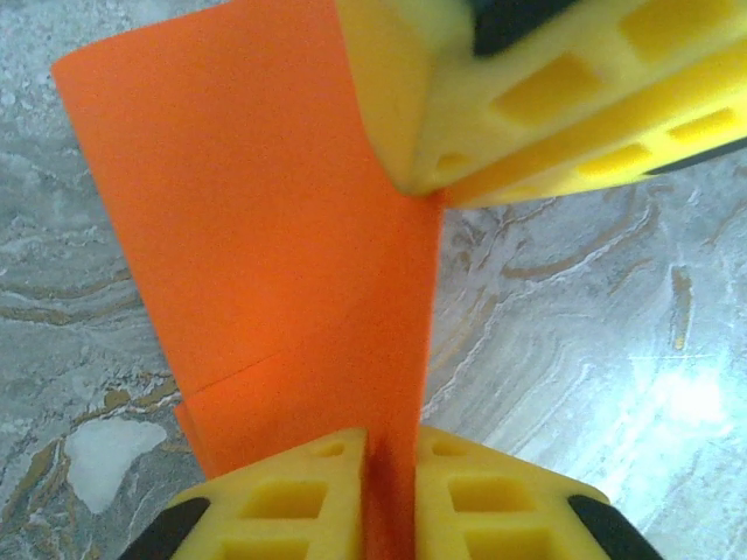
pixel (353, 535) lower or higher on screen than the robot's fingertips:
Lower.
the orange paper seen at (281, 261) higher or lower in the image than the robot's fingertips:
Higher.
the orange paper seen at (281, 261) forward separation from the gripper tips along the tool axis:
38 millimetres.
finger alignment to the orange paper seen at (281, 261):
Left by 26 millimetres, up by 26 millimetres.
